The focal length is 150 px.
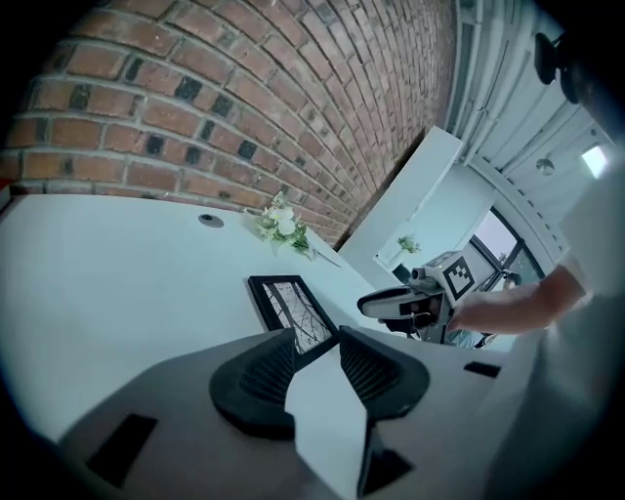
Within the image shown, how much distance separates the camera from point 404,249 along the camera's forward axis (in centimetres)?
102.3

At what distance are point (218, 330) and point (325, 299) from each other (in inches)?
8.92

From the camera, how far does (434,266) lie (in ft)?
0.660

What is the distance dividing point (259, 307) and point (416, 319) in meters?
0.248

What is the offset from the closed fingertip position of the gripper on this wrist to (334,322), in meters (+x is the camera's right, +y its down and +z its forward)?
(0.031, 0.087, 0.166)

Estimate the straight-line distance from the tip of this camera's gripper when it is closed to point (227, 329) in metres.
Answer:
0.128

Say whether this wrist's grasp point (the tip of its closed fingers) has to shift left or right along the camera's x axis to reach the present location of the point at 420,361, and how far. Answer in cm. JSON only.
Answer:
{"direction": "right", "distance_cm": 3.3}

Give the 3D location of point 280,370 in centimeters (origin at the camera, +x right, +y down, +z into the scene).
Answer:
(-2.2, 7.5, 7.7)

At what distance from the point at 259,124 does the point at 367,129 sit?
1.576 ft

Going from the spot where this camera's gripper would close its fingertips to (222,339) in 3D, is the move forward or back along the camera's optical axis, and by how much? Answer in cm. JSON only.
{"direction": "forward", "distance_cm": 2.9}

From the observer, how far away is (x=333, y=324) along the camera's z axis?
0.247 metres

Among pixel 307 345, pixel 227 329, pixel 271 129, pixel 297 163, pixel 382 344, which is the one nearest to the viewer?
pixel 382 344

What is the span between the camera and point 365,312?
0.723 feet

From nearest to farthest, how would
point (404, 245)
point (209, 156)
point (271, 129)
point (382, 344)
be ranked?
point (382, 344) → point (209, 156) → point (271, 129) → point (404, 245)

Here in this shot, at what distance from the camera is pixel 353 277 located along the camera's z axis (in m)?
0.528

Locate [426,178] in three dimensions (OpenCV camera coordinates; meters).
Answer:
(0.775, -0.518, 0.824)

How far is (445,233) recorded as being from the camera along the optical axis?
5.526 feet

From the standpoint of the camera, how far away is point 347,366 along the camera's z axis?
3.27 inches

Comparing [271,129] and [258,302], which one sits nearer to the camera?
[258,302]

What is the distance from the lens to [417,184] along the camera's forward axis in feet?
2.817

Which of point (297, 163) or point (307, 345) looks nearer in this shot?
point (307, 345)

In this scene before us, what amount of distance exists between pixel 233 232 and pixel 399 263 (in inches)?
44.43

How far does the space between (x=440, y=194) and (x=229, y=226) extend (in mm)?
2561

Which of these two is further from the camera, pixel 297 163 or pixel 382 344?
pixel 297 163

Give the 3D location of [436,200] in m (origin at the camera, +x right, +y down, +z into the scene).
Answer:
(1.750, -0.750, 1.723)

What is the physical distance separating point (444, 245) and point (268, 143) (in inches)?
94.65

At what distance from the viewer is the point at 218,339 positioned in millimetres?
136
